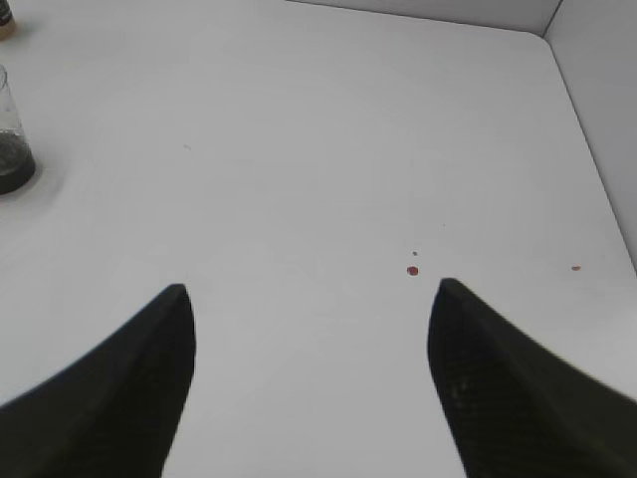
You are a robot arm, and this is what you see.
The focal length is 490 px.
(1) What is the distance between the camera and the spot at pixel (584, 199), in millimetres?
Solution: 467 mm from the camera.
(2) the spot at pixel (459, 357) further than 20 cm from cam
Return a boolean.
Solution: False
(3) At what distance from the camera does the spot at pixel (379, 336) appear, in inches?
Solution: 14.2 in, roughly.
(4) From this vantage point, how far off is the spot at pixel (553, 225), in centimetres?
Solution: 44.3 cm, roughly.
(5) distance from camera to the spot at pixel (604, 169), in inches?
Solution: The spot at pixel (604, 169) sits about 19.2 in away.
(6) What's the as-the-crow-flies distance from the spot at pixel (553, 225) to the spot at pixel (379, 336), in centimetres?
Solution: Straight line: 20.2 cm.
